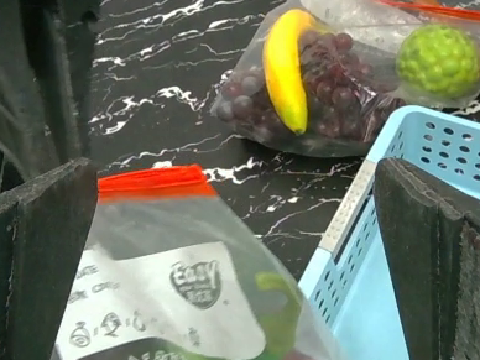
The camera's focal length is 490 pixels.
Input: To approach the bumpy lime-green ball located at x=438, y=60 from the side facing the yellow banana, do I come in from the left or right, in the camera view?
Output: Left
Input: Cutting the photo along a vertical line between the bumpy lime-green ball and the yellow banana, which half, right or left, would the yellow banana end up in?
Output: Left
